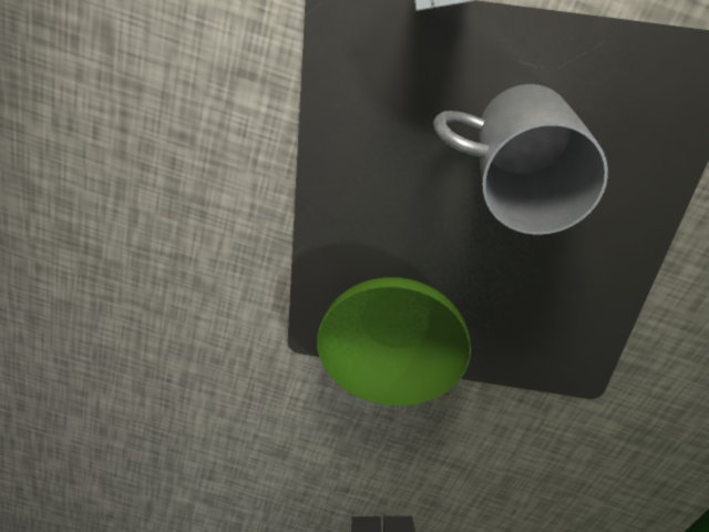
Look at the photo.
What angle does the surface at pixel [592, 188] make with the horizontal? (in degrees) around 89°
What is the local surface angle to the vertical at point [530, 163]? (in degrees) around 90°
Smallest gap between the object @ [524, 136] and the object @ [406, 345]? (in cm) around 12.3 cm
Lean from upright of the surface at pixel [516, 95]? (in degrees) around 2°
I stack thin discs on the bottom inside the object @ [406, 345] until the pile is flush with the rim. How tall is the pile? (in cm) around 5.0 cm
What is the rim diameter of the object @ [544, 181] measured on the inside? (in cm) around 8.4 cm
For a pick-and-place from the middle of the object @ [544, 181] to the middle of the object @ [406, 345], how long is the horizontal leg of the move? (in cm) around 24.5 cm
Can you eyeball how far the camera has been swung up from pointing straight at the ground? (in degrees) around 32°
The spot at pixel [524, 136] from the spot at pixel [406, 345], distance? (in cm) around 26.6 cm
